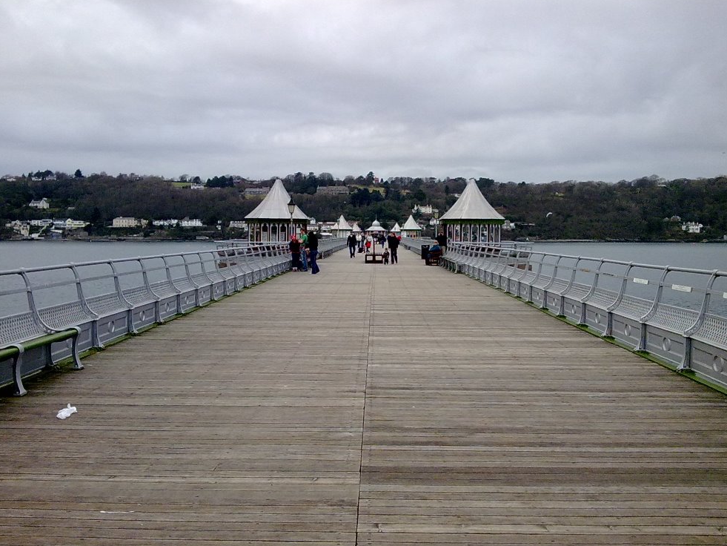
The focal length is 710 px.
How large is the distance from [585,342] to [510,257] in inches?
479

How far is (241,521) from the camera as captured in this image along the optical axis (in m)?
4.29

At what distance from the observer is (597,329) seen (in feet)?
42.0

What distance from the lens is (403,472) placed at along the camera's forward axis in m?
5.20

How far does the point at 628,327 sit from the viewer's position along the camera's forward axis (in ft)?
36.4

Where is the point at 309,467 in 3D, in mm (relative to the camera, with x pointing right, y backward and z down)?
(-404, -5288, 1453)

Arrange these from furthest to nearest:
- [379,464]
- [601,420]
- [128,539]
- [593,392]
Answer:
[593,392]
[601,420]
[379,464]
[128,539]

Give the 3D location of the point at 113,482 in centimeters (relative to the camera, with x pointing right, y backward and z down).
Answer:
(-175, -495, 147)

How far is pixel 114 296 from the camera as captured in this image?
1144 centimetres

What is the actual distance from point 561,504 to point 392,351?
6.15m

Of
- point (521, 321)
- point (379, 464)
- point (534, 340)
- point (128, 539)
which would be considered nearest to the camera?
point (128, 539)

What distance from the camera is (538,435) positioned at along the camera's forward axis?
6164 millimetres

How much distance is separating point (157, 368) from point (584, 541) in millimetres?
6468

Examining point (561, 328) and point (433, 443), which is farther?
point (561, 328)

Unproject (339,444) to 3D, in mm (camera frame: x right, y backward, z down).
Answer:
(-197, -5882, 1425)

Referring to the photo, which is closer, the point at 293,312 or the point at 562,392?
the point at 562,392

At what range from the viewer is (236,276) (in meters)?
21.2

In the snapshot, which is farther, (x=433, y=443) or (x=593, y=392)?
(x=593, y=392)

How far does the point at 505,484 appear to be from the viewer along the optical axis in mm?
4941

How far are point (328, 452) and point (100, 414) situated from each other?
100 inches

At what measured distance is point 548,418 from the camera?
675cm

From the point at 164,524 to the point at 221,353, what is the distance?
6.22 meters

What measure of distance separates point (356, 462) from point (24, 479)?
2376 mm
